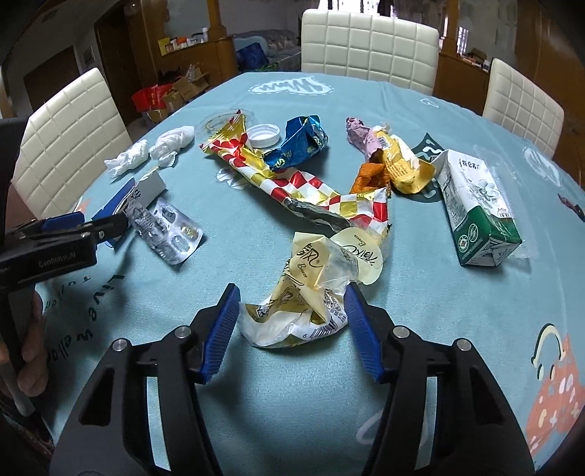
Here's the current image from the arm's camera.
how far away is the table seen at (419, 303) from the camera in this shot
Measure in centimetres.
12.3cm
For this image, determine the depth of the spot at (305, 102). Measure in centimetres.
31.5cm
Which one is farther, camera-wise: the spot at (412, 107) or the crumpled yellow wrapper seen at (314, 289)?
The spot at (412, 107)
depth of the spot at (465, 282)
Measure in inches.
5.0in
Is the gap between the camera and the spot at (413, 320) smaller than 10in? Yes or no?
Yes
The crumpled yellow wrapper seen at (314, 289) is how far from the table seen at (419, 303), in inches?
2.9in
